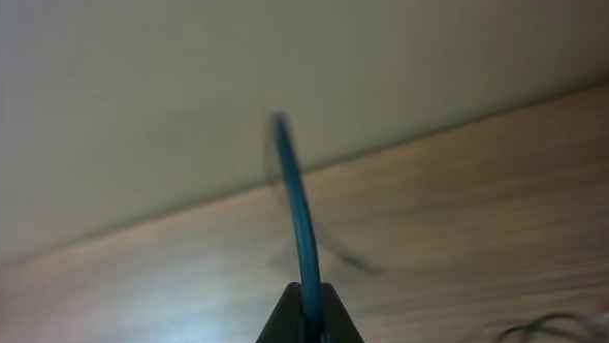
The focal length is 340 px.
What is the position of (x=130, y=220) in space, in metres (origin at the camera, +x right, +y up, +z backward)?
(-0.327, -0.092, -0.632)

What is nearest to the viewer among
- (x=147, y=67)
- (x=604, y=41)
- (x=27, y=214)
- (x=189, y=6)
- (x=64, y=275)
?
(x=189, y=6)

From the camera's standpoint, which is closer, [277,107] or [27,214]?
[277,107]

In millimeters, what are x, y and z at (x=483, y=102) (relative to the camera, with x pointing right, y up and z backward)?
(263, 101, -485)

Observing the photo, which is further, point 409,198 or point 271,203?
point 271,203

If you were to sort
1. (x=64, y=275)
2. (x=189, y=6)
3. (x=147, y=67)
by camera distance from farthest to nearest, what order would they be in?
(x=64, y=275), (x=147, y=67), (x=189, y=6)

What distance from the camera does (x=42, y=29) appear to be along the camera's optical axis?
1.023ft

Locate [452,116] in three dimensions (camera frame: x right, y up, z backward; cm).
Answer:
(22.5, 8.4, -50.4)

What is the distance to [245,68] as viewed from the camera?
0.380m

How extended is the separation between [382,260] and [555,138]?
28.9cm

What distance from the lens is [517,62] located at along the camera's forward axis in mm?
426

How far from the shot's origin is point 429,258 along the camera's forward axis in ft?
1.397

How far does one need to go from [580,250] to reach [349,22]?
14.46 inches

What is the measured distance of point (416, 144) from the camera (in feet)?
1.682

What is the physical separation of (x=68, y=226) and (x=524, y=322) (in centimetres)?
73.6

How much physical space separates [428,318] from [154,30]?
43.4cm

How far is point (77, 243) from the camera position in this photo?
65.6cm

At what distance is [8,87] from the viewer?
1.177 ft

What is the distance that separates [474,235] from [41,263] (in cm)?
78.0

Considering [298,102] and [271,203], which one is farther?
[271,203]

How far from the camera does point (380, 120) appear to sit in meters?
0.487

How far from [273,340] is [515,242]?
0.435 meters

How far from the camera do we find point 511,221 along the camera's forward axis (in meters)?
0.414
